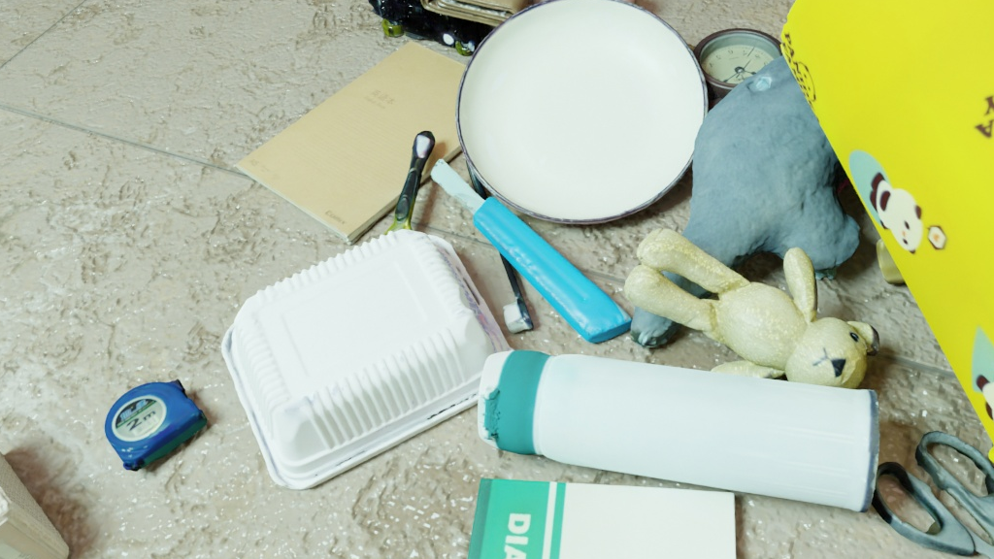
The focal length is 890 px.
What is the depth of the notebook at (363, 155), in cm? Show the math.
Edge pixels: (279, 196), (464, 65)
Actual span across the line of sight ≈ 19.5 cm
Span in pixels = √((464 - 279)² + (196 - 65)²) = 227 px
Distance = focal length · actual span / span in pixels = 890 · 19.5 / 227 = 76.5 cm
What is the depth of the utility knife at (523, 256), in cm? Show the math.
Edge pixels: (440, 160), (616, 336)
Actual span across the line of sight ≈ 17.9 cm
Span in pixels = √((616 - 440)² + (336 - 160)²) = 249 px
Distance = focal length · actual span / span in pixels = 890 · 17.9 / 249 = 64.0 cm
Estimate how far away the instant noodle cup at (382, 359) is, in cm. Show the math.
Edge pixels: (244, 410), (480, 293)
Actual span across the line of sight ≈ 17.1 cm
Span in pixels = √((480 - 244)² + (410 - 293)²) = 263 px
Distance = focal length · actual span / span in pixels = 890 · 17.1 / 263 = 57.9 cm
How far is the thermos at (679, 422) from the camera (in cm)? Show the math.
Edge pixels: (479, 402), (878, 453)
Actual span across the line of sight ≈ 23.4 cm
Span in pixels = √((878 - 479)² + (453 - 402)²) = 402 px
Distance = focal length · actual span / span in pixels = 890 · 23.4 / 402 = 51.8 cm
